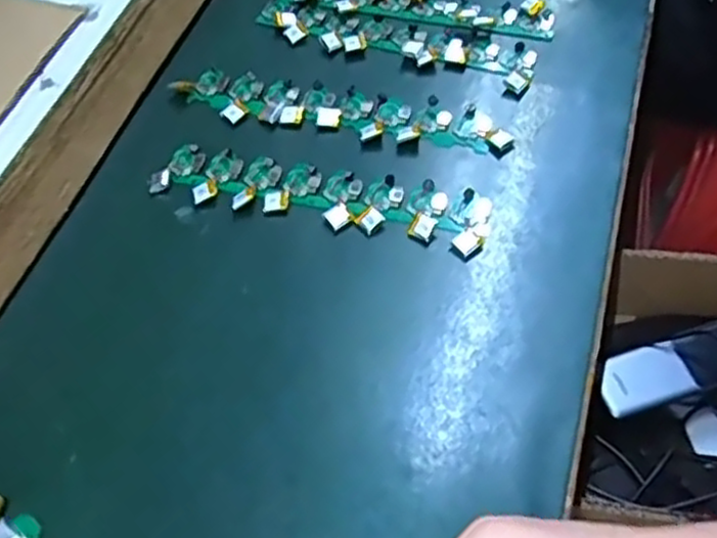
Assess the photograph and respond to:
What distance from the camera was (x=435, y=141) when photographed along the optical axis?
0.506 metres

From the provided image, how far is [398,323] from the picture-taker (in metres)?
0.432

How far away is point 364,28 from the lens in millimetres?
575

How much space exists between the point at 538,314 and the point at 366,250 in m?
0.112

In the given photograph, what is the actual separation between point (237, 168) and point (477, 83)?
0.184 metres

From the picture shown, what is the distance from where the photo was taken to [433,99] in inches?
20.30

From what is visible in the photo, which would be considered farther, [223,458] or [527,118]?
[527,118]

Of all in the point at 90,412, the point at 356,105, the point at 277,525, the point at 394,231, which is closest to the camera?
the point at 277,525

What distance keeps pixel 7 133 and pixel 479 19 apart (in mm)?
336

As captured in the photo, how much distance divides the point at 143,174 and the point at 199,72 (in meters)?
0.103

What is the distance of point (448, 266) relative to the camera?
450mm

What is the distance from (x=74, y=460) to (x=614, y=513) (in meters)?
0.339

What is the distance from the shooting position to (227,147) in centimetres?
51.2

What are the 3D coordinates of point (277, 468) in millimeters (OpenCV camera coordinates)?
(-43, 106, 390)

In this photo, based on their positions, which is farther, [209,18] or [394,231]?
[209,18]

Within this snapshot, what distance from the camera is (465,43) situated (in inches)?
21.68

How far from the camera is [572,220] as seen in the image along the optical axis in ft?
1.509

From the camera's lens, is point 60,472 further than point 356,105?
No

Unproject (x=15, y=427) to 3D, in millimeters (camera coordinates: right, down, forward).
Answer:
(-192, 88, 410)

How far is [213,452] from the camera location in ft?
1.295

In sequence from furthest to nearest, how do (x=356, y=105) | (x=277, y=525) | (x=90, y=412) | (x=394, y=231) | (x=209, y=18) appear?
(x=209, y=18) → (x=356, y=105) → (x=394, y=231) → (x=90, y=412) → (x=277, y=525)

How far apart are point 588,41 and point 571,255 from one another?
7.59 inches

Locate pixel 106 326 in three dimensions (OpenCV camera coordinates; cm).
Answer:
(-15.2, 3.5, 44.5)
